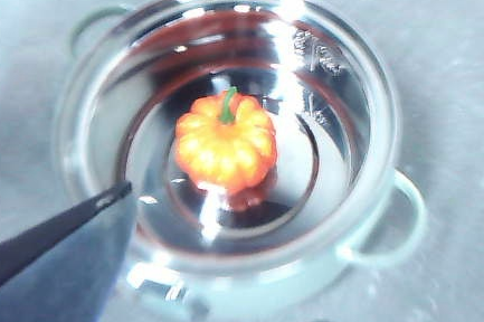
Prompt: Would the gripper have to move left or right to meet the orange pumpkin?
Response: left

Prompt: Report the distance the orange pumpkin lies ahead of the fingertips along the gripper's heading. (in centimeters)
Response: 22.0

